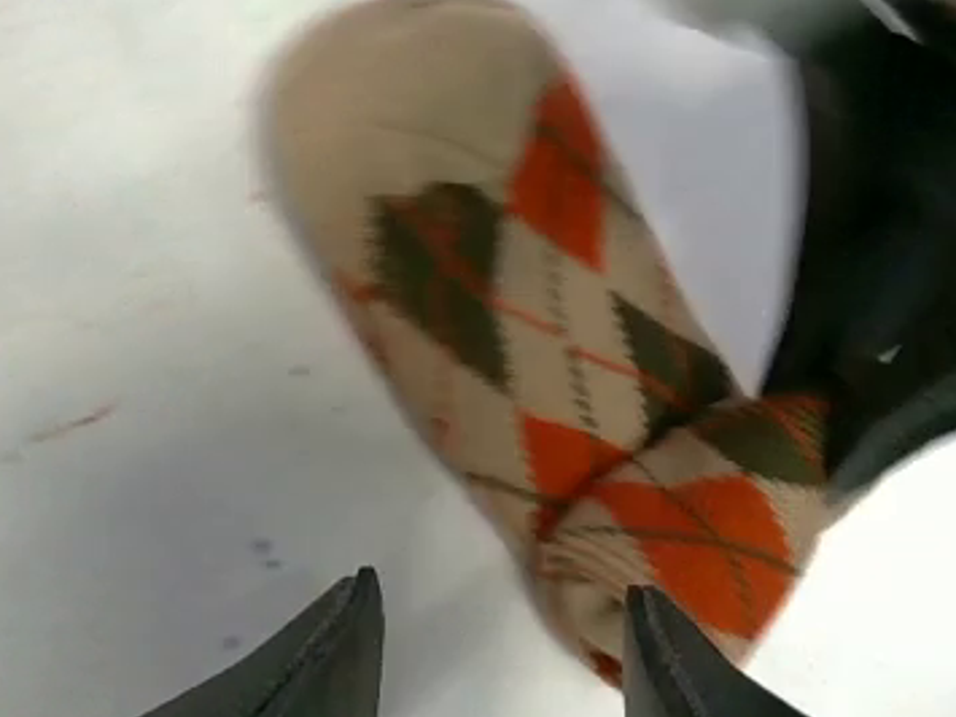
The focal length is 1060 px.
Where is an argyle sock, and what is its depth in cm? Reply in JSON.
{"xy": [453, 190], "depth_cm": 20.0}
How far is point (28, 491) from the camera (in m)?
0.159
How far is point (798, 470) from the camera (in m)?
0.210
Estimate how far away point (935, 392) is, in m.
0.193
